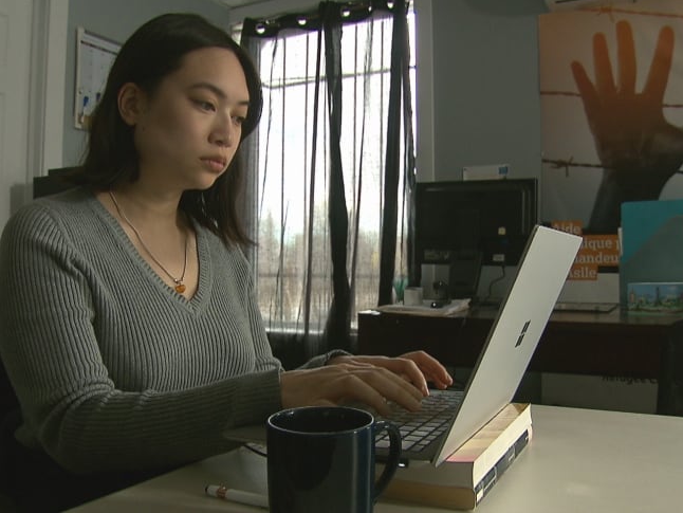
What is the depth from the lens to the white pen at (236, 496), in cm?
56.8
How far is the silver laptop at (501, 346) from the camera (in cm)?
58.8
